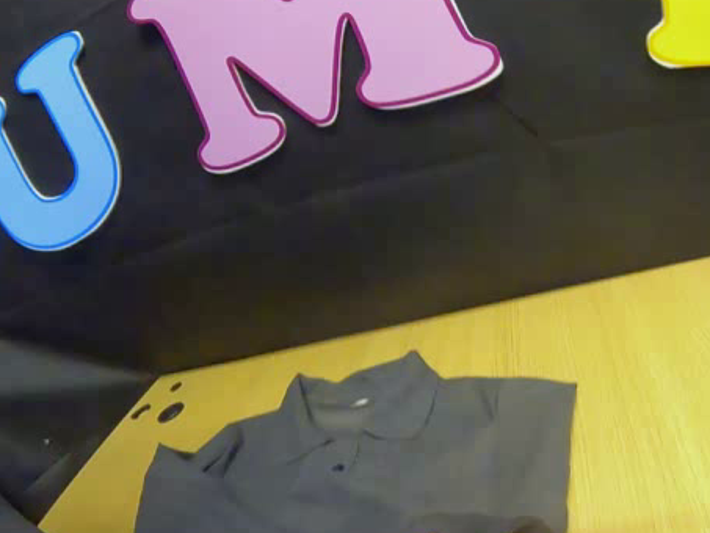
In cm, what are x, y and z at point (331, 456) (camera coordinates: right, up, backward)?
(-3.0, -22.2, -49.0)

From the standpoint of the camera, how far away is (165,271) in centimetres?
68.0

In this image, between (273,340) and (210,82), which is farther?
(273,340)

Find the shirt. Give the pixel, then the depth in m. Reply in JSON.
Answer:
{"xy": [372, 464], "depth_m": 0.453}

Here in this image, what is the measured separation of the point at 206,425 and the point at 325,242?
34.0 cm

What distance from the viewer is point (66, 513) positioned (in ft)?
1.92

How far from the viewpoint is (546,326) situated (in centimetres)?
56.4

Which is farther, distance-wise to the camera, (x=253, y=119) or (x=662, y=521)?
(x=253, y=119)

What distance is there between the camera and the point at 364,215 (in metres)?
0.60

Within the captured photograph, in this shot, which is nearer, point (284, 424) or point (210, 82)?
point (210, 82)

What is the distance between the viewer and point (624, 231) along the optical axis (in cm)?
55.1

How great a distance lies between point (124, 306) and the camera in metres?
0.71

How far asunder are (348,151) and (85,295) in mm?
487

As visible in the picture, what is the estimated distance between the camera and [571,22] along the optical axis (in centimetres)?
42.2

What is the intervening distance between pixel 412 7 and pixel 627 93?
24.5 cm

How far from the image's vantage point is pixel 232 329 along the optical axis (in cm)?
75.0

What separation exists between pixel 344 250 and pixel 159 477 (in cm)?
38.0

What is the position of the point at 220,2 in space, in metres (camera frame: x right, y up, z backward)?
(-0.158, 0.322, -0.459)
